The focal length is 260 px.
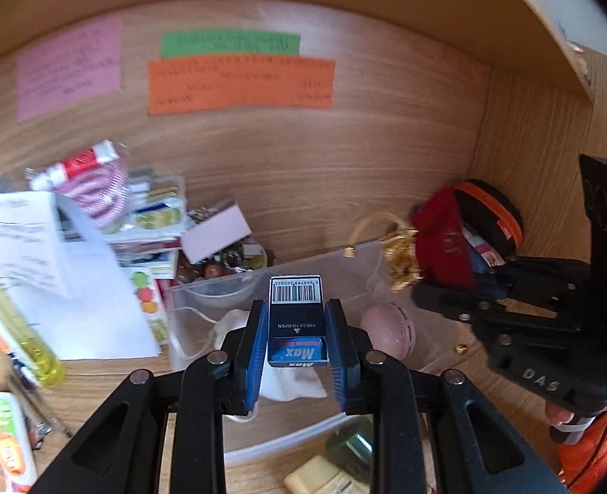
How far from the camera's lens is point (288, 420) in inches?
7.98

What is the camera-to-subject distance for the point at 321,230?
39.3 cm

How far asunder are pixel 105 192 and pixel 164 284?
101 mm

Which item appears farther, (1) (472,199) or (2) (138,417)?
(1) (472,199)

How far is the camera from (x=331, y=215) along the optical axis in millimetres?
384

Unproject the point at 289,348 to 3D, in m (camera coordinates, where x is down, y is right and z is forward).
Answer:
(0.044, -0.006, 0.109)

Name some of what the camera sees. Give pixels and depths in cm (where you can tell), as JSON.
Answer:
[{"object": "yellow tube", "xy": [38, 350]}, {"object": "clear plastic bin", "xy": [196, 303]}, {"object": "small blue Max staple box", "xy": [297, 322], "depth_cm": 11.5}, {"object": "pink round case", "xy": [389, 335]}, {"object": "white drawstring pouch", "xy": [294, 382], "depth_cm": 19.9}]

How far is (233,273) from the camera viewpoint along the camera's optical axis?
27.0 centimetres

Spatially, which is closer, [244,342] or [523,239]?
[244,342]

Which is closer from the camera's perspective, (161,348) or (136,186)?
(136,186)

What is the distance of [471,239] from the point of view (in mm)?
351

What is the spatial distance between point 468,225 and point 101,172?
503 mm

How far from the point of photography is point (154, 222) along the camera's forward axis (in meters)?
0.197

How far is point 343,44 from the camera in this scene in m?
0.237

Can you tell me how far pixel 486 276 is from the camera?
13.1 centimetres

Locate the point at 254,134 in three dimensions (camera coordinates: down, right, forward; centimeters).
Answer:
(-12.8, -5.5, 27.6)

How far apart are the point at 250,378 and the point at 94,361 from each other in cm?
27.4

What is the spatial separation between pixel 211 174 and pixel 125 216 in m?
0.122
